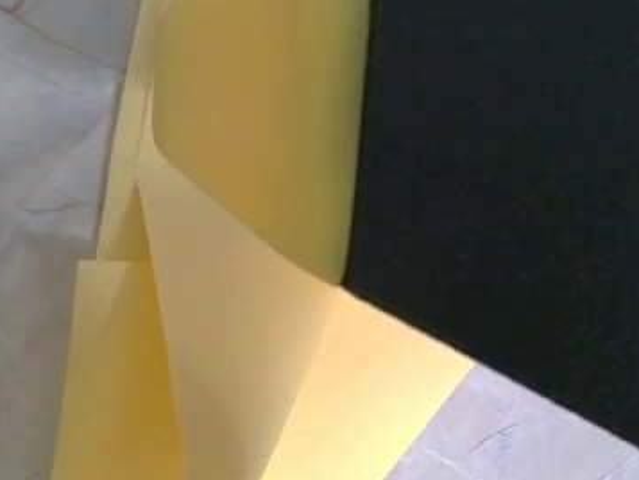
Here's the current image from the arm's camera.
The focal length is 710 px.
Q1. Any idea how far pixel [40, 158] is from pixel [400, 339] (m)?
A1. About 0.071 m, straight-line.

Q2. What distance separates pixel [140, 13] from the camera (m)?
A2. It's 0.094 m away.

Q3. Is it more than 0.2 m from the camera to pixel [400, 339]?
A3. no

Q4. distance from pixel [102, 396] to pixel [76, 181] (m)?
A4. Straight line: 0.029 m.

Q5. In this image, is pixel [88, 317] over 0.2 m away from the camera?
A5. no

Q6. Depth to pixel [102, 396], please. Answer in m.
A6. Close to 0.097 m.

